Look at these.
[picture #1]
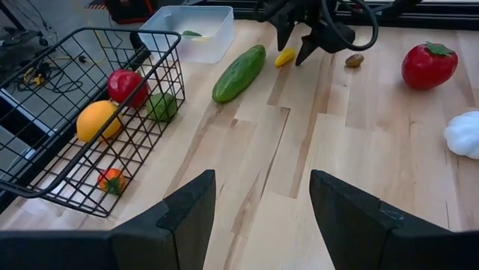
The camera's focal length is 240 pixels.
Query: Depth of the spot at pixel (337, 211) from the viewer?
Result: I'd estimate 3.2 inches.
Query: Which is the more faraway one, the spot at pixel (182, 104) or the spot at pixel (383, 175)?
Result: The spot at pixel (182, 104), it's more distant.
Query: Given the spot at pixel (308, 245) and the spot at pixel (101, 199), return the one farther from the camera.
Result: I think the spot at pixel (101, 199).
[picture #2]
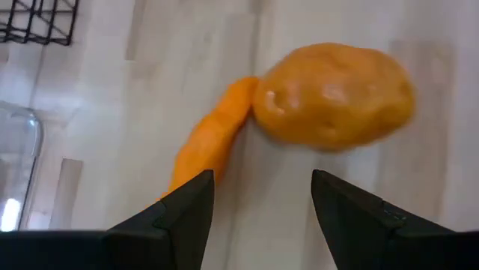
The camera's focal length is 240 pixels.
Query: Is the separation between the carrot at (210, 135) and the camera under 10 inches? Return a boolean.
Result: true
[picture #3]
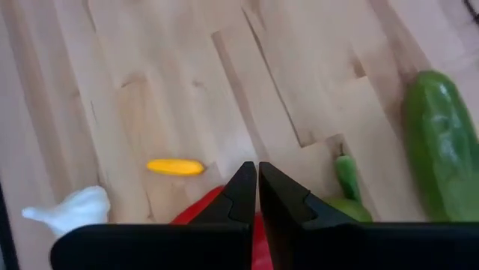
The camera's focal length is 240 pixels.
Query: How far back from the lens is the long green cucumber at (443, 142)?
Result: That's 7.6 inches.
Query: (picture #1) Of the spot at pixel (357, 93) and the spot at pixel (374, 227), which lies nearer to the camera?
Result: The spot at pixel (374, 227) is the nearer one.
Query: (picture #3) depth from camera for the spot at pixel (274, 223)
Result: Around 3.3 inches.
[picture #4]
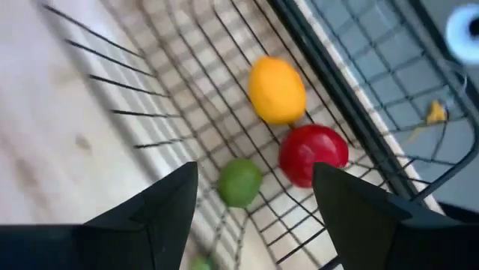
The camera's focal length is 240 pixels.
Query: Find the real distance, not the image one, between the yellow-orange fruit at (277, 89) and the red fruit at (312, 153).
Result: Roughly 2.8 inches in a straight line.
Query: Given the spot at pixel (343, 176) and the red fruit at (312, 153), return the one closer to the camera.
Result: The spot at pixel (343, 176) is in front.
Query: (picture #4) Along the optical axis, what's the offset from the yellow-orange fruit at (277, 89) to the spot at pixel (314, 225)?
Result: Just about 2.0 inches.
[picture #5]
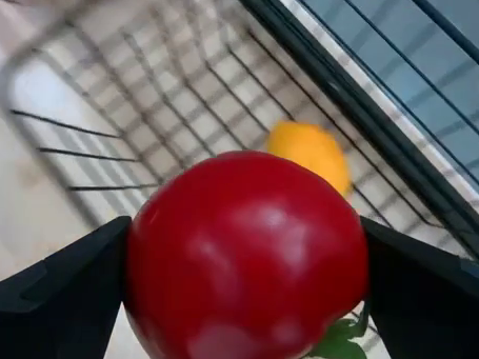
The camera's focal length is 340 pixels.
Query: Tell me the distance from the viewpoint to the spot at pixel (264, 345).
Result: The spot at pixel (264, 345) sits about 3.0 inches away.
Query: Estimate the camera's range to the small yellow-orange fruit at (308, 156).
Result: Roughly 9.9 inches.
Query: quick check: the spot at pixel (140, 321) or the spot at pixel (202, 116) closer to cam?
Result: It looks like the spot at pixel (140, 321) is nearer.
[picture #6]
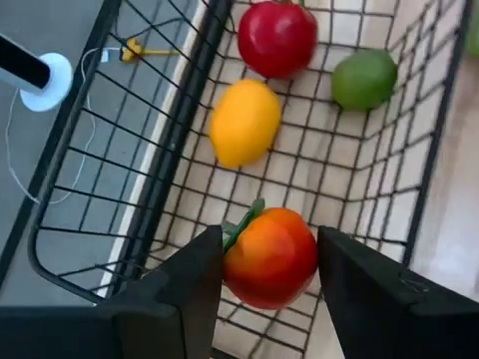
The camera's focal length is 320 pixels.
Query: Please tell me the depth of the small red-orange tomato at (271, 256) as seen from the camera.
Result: Depth: 4.0 inches.
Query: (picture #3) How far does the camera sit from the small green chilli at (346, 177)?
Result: Roughly 8.9 inches.
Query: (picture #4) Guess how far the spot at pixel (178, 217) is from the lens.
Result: 3.2 inches, roughly.
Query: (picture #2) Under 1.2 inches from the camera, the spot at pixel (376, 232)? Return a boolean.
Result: false
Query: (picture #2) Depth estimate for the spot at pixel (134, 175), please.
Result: Looks like 8.1 inches.
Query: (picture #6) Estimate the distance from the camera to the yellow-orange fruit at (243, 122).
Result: It's roughly 10.2 inches from the lens.
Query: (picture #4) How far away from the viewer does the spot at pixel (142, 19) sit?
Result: 11.4 inches, roughly.
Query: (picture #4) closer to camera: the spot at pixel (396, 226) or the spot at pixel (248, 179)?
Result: Pretty sure it's the spot at pixel (396, 226).
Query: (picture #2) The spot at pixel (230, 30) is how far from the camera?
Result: Looks like 8.0 inches.
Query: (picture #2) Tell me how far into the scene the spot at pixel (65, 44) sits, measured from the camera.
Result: That's 9.1 inches.
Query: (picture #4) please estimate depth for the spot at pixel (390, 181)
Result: That's 11.6 inches.
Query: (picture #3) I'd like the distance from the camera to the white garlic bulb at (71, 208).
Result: It's roughly 9.5 inches from the lens.
